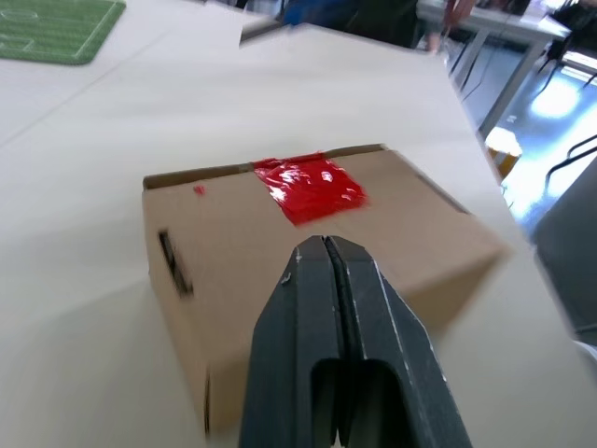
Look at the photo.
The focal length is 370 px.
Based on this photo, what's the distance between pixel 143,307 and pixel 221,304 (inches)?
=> about 3.1 inches
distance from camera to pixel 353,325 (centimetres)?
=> about 6.2 centimetres
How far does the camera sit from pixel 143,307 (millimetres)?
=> about 174 millimetres
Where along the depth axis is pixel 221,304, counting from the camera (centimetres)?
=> about 11.6 centimetres
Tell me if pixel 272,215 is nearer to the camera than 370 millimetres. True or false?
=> true
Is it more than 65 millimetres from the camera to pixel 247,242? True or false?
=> true
